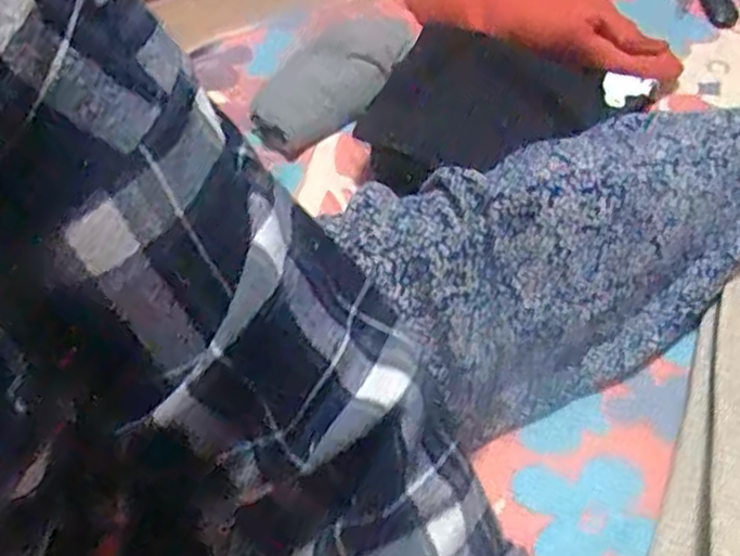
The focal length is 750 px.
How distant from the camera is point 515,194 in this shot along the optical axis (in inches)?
18.61

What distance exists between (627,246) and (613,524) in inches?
7.25

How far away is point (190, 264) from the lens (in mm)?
213

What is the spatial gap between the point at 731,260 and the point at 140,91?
0.462 m

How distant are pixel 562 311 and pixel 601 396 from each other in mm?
74

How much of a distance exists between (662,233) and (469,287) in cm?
14.6

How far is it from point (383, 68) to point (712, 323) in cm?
37.6

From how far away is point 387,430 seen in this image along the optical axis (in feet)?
0.813

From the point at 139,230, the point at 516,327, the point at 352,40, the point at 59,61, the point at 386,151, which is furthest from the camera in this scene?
the point at 352,40

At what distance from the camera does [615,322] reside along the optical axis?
0.514m

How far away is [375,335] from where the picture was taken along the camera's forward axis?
0.266m

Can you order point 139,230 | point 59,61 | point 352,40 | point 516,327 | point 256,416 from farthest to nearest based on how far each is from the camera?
1. point 352,40
2. point 516,327
3. point 256,416
4. point 139,230
5. point 59,61

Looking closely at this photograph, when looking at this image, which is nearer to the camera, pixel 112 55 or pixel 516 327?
pixel 112 55

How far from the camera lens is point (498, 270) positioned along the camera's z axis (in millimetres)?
471

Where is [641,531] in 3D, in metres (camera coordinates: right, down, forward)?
(0.175, 0.163, 0.459)

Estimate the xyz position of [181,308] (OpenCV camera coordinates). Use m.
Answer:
(-0.053, 0.009, 0.215)

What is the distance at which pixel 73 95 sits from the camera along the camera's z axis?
0.611 ft

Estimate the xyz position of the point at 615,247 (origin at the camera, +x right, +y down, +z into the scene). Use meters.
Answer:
(0.164, -0.020, 0.493)

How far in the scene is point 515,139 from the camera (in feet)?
2.001

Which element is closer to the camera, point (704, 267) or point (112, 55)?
point (112, 55)

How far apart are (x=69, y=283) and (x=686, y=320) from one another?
1.493 ft

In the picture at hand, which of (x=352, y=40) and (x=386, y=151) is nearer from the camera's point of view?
(x=386, y=151)

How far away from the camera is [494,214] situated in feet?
1.548
